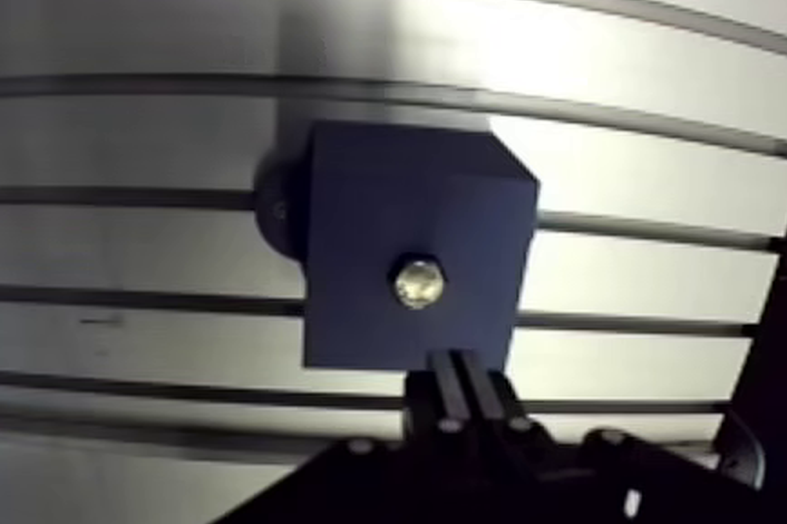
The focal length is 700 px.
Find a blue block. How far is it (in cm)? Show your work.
Position in the image: (363, 234)
Opposite edges: (307, 244), (527, 252)
Span in the image = √((527 - 307)² + (252 - 244)²) = 220 px
Physical span ≈ 7.3 cm
Depth = focal length · physical span / span in the image = 700 · 7.3 / 220 = 23.2 cm
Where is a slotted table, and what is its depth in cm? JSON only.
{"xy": [109, 37], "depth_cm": 25.6}
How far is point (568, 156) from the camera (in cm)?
28.2
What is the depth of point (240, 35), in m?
0.258
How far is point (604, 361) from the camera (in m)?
0.331
